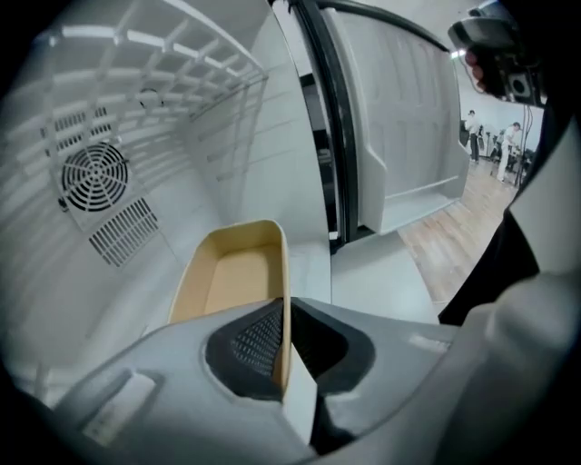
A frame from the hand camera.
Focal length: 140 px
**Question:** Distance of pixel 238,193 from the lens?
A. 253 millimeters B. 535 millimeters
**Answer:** A

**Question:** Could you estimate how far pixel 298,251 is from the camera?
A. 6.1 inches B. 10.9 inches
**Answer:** B

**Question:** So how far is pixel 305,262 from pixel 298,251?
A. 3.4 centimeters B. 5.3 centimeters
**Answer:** A

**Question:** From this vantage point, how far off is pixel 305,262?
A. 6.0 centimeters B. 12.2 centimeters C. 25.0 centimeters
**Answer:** C

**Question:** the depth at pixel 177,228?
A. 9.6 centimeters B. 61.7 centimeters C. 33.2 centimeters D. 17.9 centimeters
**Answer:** D

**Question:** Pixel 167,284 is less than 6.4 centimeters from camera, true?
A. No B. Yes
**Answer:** A

